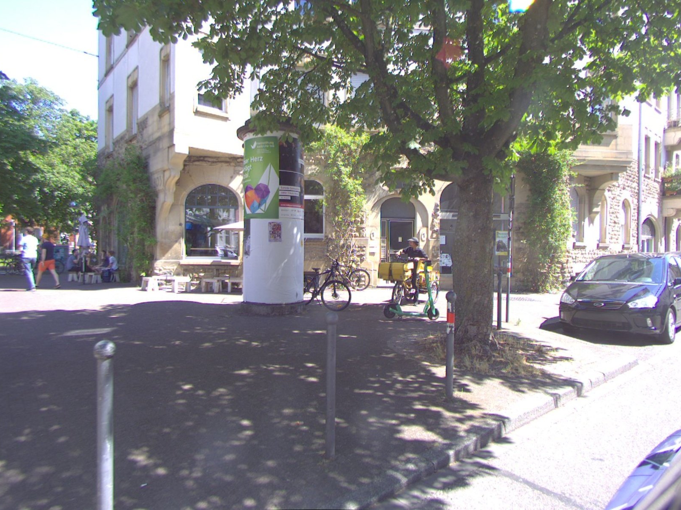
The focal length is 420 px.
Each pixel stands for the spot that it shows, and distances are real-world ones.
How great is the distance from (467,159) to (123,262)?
1394cm

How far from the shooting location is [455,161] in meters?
5.51

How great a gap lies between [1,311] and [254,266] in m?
5.01

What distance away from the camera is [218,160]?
13.8 meters

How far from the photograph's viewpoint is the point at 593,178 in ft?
55.9

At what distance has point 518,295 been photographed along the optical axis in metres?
13.2

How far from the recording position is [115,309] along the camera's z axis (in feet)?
28.5

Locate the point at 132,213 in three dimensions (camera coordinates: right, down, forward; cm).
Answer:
(-662, -125, 1302)

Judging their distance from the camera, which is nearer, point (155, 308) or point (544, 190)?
point (155, 308)

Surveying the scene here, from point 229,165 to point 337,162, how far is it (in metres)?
3.61

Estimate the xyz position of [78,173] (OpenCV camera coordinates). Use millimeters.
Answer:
(-12097, -3635, 18808)

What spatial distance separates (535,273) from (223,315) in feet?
37.3

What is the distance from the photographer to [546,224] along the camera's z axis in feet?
48.3

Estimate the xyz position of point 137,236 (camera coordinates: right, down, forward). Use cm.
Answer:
(-655, -58, 1324)

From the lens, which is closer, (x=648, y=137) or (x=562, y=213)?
(x=562, y=213)

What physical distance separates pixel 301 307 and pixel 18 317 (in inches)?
210

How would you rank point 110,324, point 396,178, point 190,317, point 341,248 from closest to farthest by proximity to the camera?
point 396,178
point 110,324
point 190,317
point 341,248

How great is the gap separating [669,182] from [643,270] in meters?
18.5

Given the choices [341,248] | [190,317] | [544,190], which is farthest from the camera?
[544,190]

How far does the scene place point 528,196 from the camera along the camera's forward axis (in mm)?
15357

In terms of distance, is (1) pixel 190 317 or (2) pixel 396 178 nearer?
(2) pixel 396 178

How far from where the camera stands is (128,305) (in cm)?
934

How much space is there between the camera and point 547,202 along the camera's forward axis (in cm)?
1518
